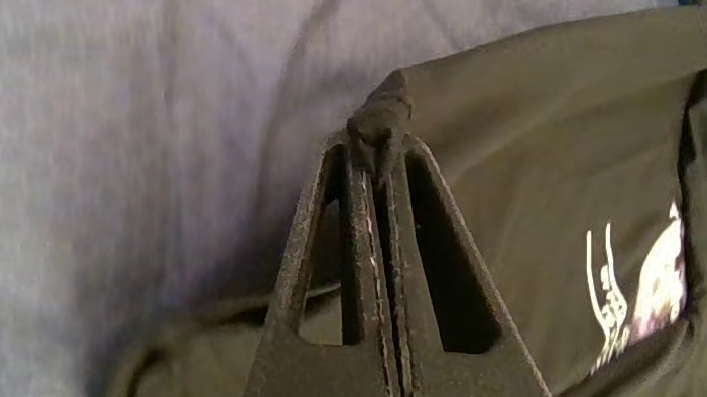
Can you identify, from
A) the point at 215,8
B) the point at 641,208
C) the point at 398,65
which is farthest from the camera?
the point at 641,208

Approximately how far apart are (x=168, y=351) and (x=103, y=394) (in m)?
0.022

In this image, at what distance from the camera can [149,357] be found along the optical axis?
7.64 inches

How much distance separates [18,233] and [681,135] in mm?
447

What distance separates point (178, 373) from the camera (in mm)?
196

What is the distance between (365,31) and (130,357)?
0.485 feet

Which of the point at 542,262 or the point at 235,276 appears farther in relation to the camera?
the point at 542,262

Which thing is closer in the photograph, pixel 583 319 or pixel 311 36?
pixel 311 36

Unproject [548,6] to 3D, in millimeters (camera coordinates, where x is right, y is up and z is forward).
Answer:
(103, 103, 358)

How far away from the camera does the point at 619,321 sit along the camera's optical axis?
40.9 cm

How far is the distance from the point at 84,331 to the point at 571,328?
10.72 inches

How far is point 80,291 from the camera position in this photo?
185 mm

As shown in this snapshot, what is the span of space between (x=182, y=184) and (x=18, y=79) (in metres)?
0.058

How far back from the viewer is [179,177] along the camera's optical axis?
20.5 cm

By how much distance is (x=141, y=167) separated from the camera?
0.643 ft

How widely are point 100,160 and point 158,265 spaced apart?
37mm

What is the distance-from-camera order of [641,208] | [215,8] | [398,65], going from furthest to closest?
1. [641,208]
2. [398,65]
3. [215,8]

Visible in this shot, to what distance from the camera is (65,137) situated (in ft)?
0.589

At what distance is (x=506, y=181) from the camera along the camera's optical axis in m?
0.325

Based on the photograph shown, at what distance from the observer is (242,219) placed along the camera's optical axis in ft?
0.724

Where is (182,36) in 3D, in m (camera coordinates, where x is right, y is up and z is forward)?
(-0.054, 0.050, 0.201)

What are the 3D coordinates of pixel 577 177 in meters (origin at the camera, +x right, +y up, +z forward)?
(0.123, 0.012, 0.377)

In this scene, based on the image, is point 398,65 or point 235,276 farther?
point 398,65
